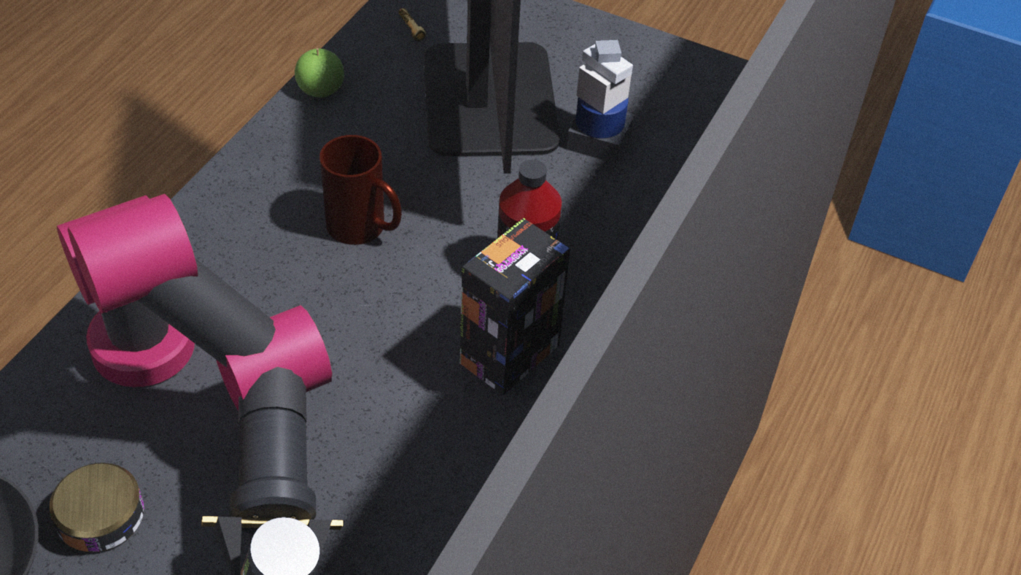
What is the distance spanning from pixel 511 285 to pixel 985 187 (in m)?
1.46

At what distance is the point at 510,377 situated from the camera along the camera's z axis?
139.1cm

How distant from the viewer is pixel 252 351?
1.24 m

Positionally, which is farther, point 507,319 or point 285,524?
point 507,319

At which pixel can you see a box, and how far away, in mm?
(513, 305), 1297 mm

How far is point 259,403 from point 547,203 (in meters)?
0.40

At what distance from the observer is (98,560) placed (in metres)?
1.25

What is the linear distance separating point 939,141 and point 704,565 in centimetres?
90.8

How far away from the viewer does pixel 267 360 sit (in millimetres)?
1244

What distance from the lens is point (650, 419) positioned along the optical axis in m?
1.06

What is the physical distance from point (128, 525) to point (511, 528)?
0.65 metres

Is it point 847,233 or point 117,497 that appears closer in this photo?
point 117,497

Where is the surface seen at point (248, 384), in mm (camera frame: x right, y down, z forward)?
(-250, 92, 1237)

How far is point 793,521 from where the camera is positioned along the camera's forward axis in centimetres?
222.9

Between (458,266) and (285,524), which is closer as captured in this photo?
(285,524)

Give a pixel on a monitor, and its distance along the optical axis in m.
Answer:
[472, 90], 1.675 m

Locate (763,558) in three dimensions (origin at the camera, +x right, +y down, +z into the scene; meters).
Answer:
(0.426, 0.456, 2.179)

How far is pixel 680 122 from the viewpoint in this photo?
1.71 m

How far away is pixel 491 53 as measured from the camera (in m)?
1.61
